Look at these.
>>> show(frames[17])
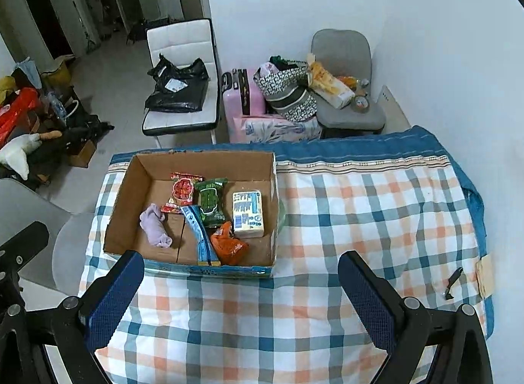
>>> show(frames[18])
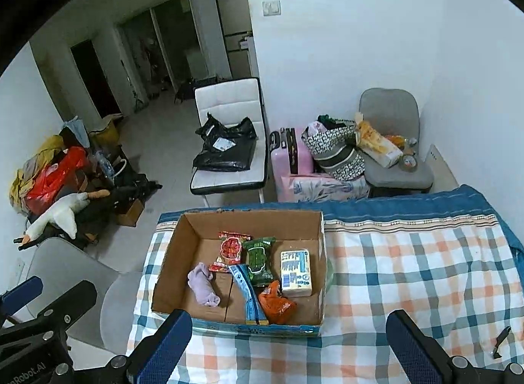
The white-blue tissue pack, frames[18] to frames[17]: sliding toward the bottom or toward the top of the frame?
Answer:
Toward the top.
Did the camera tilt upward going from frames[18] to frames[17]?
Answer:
No.
